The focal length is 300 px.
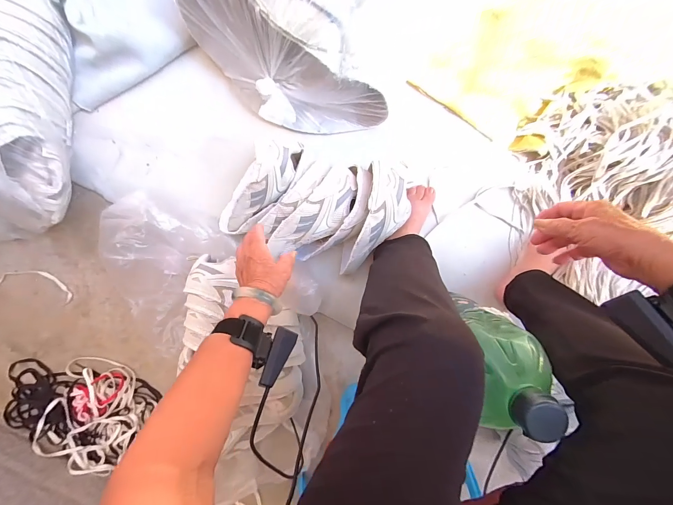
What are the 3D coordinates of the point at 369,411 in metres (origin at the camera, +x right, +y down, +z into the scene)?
(0.035, 0.164, 0.308)

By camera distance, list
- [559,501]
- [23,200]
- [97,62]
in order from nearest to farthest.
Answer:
[559,501] → [23,200] → [97,62]

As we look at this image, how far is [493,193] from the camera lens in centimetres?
65.2

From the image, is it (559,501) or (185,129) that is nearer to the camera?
(559,501)

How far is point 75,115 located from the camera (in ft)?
2.053

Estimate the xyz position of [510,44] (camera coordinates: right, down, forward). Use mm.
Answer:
(382, -456, 656)

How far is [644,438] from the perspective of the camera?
0.327 metres

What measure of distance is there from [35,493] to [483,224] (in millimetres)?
1055

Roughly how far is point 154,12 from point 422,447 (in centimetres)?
83.5

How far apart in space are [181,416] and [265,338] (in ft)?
0.401

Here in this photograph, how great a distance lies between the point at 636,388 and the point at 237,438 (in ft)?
2.173

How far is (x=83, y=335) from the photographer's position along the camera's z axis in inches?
26.66

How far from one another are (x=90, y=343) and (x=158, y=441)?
0.607 meters

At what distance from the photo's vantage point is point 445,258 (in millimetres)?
663

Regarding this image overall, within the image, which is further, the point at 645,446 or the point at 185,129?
the point at 185,129

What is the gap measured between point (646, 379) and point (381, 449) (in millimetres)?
283

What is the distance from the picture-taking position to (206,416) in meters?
0.270

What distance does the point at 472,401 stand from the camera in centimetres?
28.2

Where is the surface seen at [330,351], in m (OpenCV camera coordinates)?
(-0.014, 0.231, 0.698)

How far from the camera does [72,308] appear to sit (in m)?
0.667

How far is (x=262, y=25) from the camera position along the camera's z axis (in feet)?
1.510

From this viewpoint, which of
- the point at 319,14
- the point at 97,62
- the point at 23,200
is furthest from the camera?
the point at 97,62

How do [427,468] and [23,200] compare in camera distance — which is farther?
[23,200]
